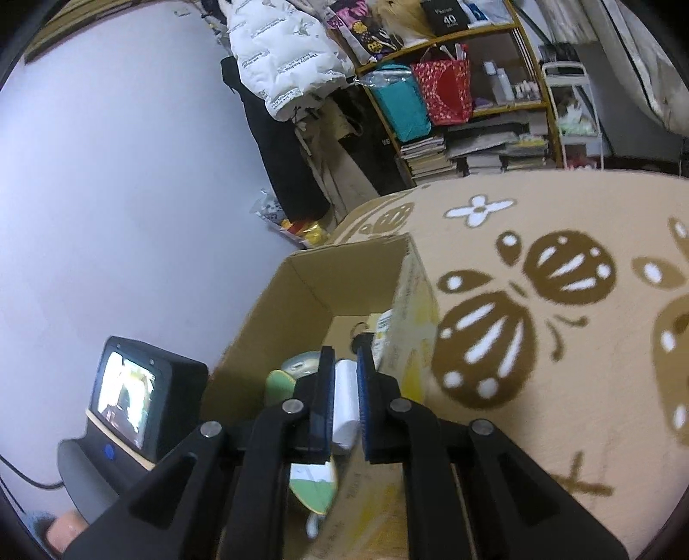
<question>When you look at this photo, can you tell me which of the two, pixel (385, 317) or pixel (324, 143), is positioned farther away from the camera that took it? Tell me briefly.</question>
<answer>Pixel (324, 143) sits farther back.</answer>
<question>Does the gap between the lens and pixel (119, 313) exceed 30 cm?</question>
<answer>Yes</answer>
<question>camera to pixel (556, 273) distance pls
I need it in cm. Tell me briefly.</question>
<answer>Its depth is about 21.9 cm.</answer>
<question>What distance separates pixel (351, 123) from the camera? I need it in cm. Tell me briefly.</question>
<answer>102.3 cm from the camera.</answer>
